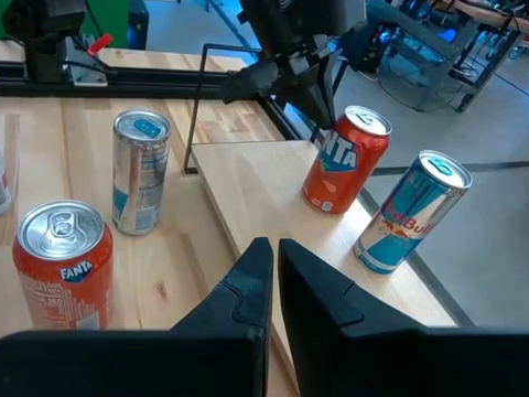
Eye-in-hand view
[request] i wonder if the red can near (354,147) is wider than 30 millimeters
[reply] yes
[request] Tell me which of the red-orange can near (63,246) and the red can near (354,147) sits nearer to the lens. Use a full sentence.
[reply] In the depth comparison of the red-orange can near (63,246) and the red can near (354,147), the closer one is the red-orange can.
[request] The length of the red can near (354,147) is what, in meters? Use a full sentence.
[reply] Measured along its longest side, the red can near (354,147) is about 0.129 meters.
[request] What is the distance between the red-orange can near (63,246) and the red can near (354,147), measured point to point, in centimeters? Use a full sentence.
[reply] Measured in 3D, the distance from the red-orange can near (63,246) to the red can near (354,147) is 28.9 centimeters.
